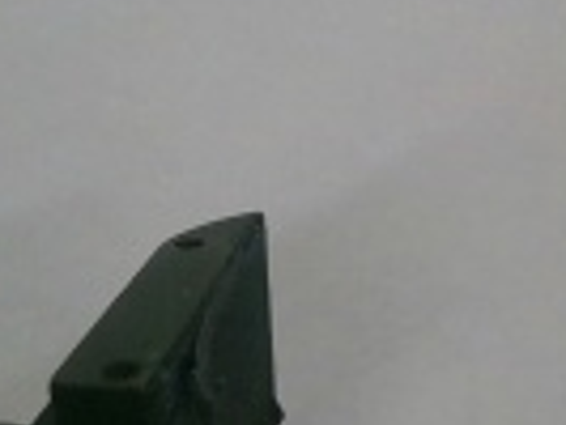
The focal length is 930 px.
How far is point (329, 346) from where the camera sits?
16.2 cm

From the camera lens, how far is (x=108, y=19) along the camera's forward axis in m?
0.183

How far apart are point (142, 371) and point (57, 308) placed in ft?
0.280

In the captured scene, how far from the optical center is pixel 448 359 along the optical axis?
16.7 cm

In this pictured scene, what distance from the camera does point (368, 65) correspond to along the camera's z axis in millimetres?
195

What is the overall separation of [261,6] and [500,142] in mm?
57

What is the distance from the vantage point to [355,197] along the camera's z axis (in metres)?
0.178

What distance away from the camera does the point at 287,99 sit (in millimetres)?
185

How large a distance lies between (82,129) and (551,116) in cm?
10.0

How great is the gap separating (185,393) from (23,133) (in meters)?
0.102

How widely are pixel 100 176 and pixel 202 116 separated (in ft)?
0.075

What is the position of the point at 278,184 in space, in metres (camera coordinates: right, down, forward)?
(0.000, -0.005, 0.175)

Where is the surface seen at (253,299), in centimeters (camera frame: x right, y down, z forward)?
(-0.3, 0.9, 9.8)

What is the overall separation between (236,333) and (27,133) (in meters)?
0.088

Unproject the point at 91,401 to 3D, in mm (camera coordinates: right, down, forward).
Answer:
(-14, 14, 71)

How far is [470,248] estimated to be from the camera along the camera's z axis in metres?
0.180

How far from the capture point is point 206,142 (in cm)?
17.6

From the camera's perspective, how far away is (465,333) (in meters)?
0.170
